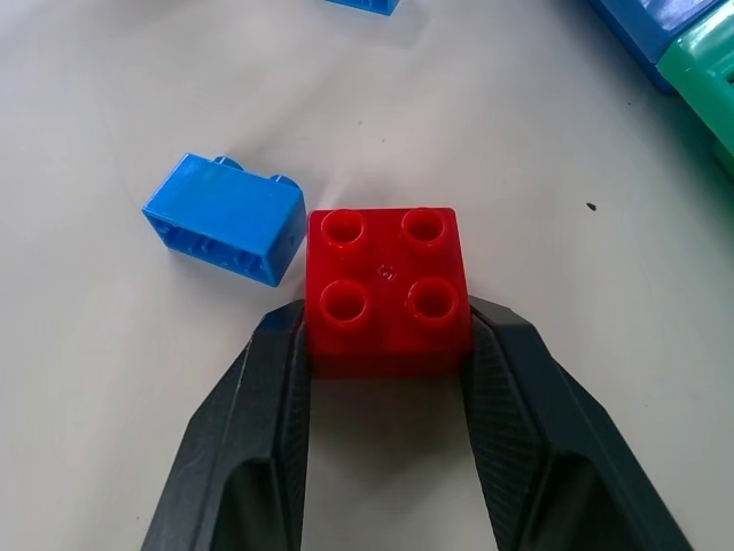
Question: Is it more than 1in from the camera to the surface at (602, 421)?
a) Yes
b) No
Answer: a

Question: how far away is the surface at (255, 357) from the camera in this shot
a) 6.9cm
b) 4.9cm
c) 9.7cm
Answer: a

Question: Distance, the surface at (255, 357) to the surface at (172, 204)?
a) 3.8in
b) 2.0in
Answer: b

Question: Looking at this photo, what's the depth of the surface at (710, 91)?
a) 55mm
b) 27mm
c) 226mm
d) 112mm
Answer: d

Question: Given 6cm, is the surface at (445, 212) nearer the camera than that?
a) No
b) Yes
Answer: a

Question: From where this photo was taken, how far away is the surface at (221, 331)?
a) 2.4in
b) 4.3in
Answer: b

